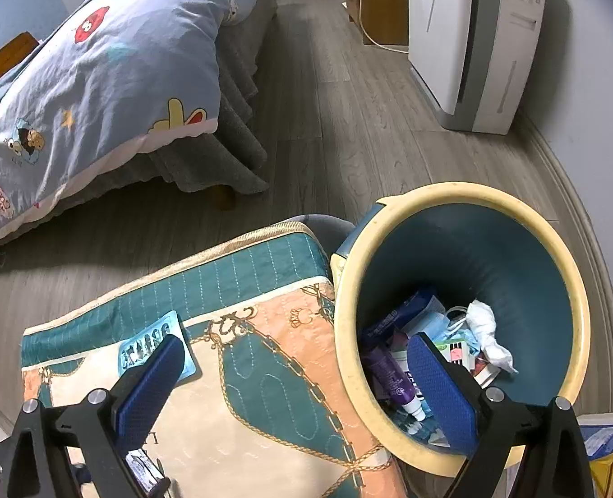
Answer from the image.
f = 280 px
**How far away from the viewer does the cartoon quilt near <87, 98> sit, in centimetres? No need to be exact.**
26 cm

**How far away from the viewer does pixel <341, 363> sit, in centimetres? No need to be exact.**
18 cm

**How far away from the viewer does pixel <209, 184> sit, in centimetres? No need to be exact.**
49 cm

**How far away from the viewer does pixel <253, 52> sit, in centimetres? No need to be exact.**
70 cm

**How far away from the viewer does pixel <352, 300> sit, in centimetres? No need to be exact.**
20 cm

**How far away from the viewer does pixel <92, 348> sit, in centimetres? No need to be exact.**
24 cm

